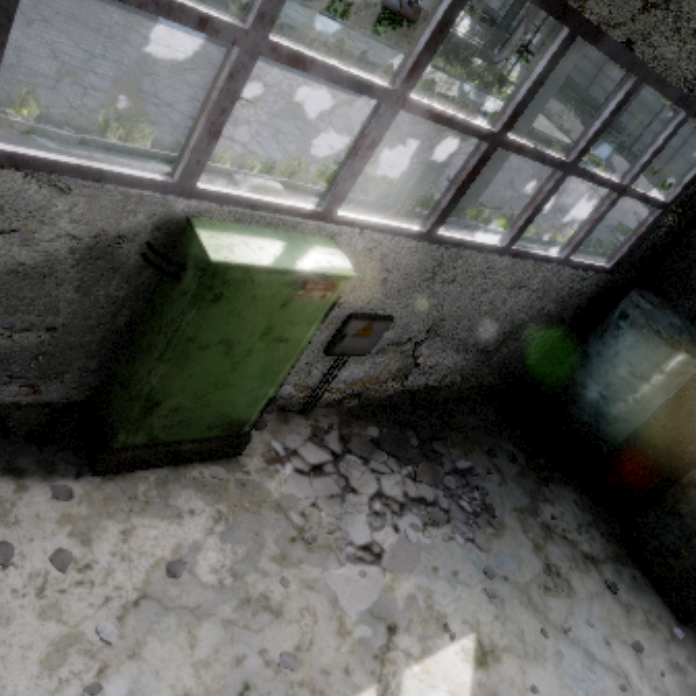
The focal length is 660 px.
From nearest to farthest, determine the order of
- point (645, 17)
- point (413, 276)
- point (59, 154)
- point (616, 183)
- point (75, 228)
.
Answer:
point (59, 154)
point (75, 228)
point (645, 17)
point (413, 276)
point (616, 183)

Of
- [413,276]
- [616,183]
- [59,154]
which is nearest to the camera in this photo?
[59,154]

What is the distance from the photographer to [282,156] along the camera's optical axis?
1298cm

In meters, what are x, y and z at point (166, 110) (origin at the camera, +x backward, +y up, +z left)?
(-11.88, 4.13, 3.03)

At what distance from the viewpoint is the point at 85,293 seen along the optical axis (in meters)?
5.18

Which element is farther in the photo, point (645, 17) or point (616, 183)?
point (616, 183)

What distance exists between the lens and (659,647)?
800 cm

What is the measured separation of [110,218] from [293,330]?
173cm

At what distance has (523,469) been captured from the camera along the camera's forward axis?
9.30m

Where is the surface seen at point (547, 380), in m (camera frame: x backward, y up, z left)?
(-10.10, -0.49, -3.18)

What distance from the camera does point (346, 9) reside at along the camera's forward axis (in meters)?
23.9

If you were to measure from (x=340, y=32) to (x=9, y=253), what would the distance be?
20.9 m

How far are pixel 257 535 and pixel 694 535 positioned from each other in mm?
5766

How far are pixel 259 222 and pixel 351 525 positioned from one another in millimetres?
3377

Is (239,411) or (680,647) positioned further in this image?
(680,647)

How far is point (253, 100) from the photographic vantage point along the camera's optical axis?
14138 millimetres

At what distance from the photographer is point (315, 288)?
556cm

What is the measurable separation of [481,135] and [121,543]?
460 centimetres

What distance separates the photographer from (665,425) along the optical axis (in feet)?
31.4

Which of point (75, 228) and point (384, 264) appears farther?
point (384, 264)

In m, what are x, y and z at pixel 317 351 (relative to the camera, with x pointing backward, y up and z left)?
(-7.16, -0.02, 0.26)

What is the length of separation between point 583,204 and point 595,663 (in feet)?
64.5

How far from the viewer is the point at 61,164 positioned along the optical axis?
4351 millimetres
